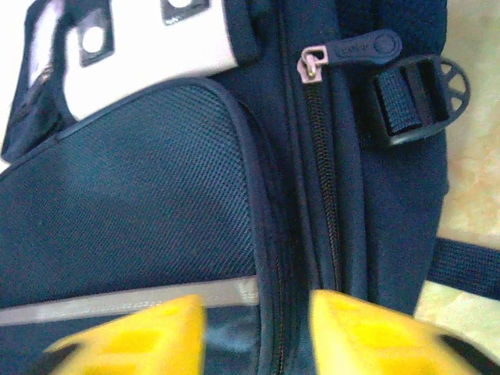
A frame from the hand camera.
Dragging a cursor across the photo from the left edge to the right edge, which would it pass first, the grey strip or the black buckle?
The grey strip.
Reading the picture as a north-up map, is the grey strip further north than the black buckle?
No.
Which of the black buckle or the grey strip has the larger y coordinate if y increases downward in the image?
The grey strip.
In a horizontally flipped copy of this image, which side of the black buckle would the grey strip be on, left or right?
Right.
